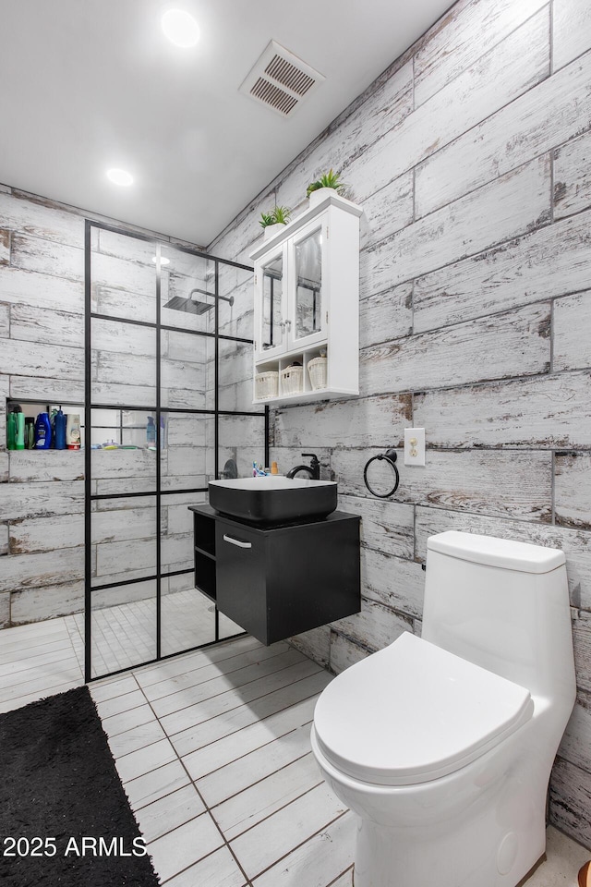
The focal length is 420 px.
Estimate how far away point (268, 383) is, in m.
2.25
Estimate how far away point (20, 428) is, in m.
2.60
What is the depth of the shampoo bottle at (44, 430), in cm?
267.4
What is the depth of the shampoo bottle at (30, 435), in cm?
264.6
